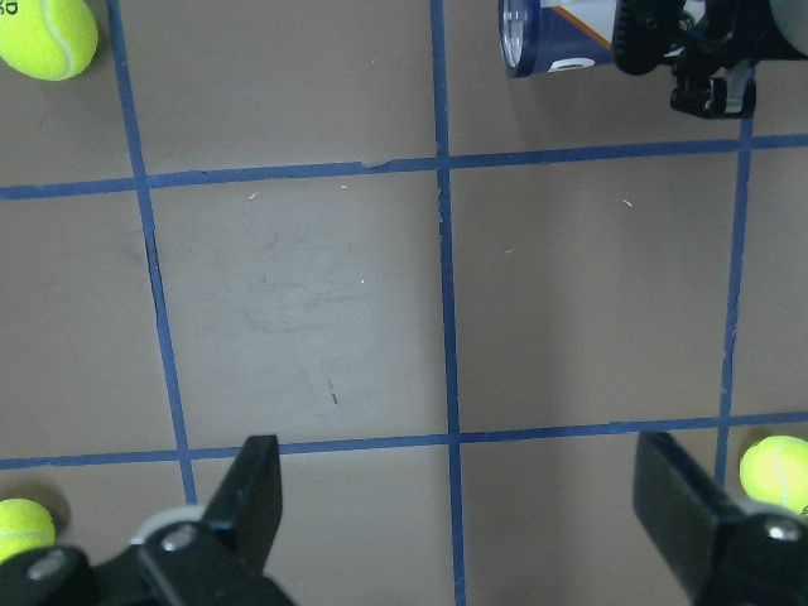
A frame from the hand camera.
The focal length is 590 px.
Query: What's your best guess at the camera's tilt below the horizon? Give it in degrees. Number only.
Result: 76
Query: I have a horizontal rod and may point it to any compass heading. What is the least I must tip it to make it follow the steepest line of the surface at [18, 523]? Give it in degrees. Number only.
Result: 75
